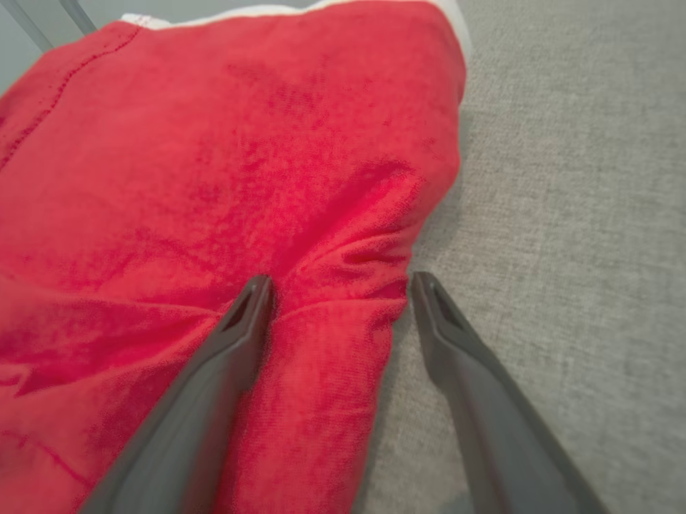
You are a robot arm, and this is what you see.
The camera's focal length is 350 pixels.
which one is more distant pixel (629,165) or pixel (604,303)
pixel (629,165)

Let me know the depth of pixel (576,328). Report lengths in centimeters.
9.4

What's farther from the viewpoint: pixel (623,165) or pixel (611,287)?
pixel (623,165)

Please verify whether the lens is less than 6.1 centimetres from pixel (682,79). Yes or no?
no

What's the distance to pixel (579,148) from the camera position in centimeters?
12.9

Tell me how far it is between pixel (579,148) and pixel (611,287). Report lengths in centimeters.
5.9

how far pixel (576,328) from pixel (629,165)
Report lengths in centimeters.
6.5

